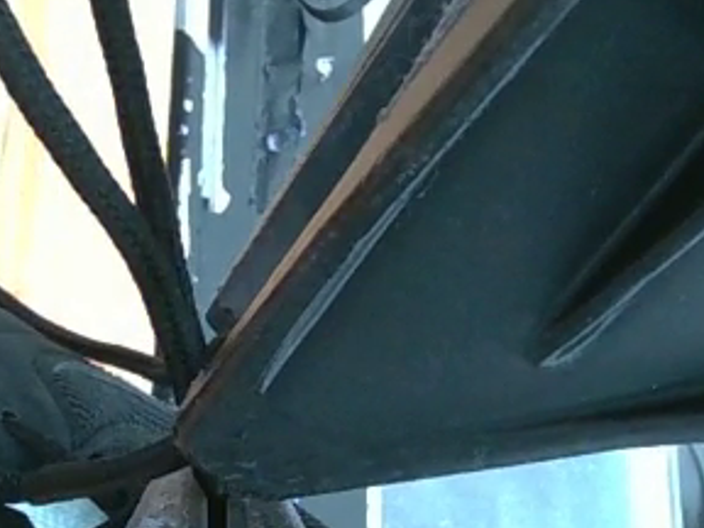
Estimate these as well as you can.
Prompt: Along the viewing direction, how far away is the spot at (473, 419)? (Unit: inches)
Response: 4.1

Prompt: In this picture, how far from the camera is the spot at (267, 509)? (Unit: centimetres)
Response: 11.4

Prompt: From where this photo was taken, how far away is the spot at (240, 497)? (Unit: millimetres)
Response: 117

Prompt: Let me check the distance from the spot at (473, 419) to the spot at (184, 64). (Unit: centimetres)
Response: 29.4

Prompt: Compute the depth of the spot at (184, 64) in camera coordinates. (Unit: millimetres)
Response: 377

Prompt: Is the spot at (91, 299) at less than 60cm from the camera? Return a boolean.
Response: true

